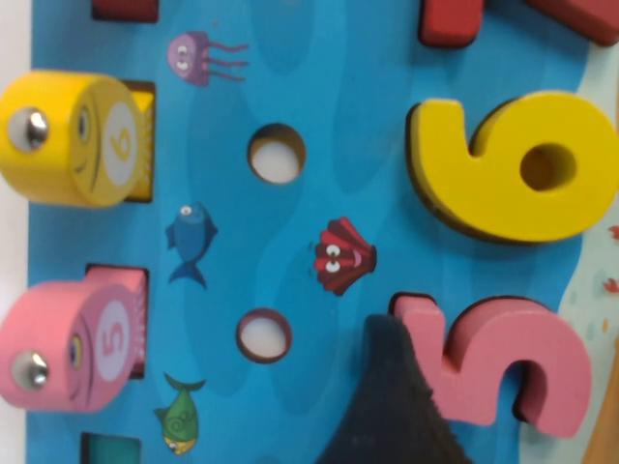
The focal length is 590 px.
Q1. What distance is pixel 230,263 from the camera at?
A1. About 0.121 meters.

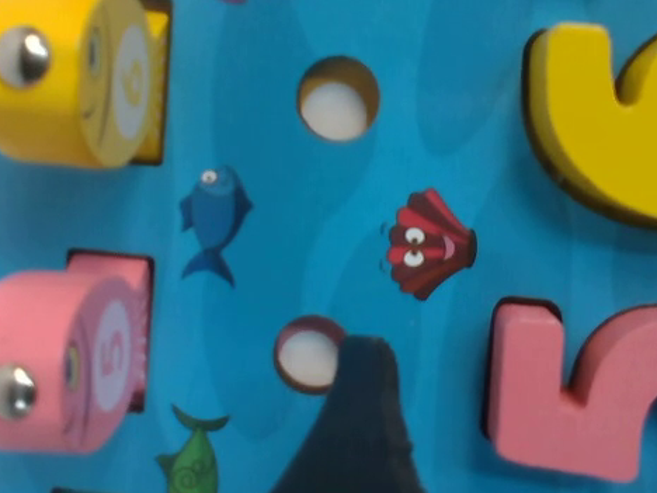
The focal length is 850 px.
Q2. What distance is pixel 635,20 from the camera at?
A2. About 0.117 meters.

